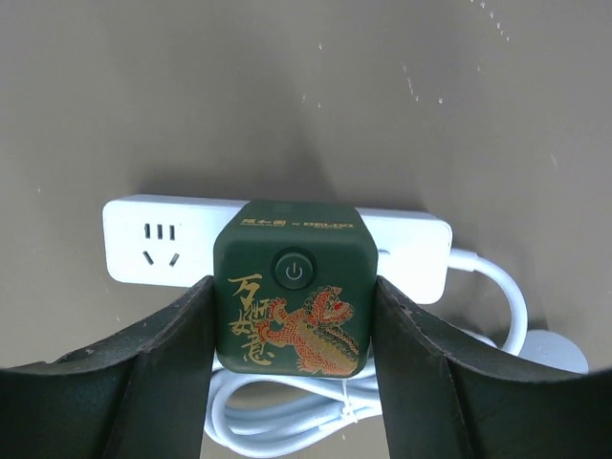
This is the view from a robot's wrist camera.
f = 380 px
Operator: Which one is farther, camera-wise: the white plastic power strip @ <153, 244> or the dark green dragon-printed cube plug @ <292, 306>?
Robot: the white plastic power strip
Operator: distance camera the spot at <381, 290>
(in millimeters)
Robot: 126 mm
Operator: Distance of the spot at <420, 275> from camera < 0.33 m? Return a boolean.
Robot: true
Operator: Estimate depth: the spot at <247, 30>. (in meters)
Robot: 0.189 m
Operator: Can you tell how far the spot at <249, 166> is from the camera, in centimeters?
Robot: 20.4 cm
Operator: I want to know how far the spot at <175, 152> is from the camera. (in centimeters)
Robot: 20.4 cm
